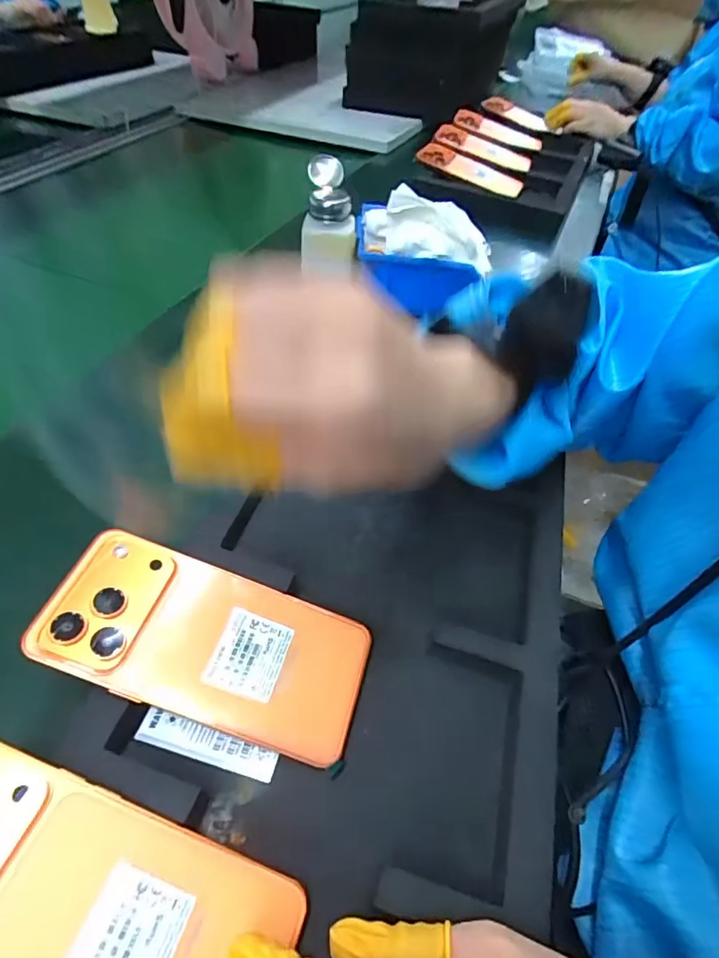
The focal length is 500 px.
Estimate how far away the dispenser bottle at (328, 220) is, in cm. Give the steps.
Opposite edges: (328, 155), (328, 272)
Physical size parallel to the image plane ≈ 11.6 cm
Size in pixels = 272 - 155 = 117 px
Depth = focal length * physical size / size in pixels = 500 * 11.6 / 117 = 49.6 cm
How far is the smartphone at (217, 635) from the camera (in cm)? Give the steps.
Opposite edges: (55, 588), (356, 703)
Physical size parallel to the image plane ≈ 16.9 cm
Size in pixels = sqrt((356 - 55)^2 + (703 - 588)^2) = 322 px
Depth = focal length * physical size / size in pixels = 500 * 16.9 / 322 = 26.2 cm
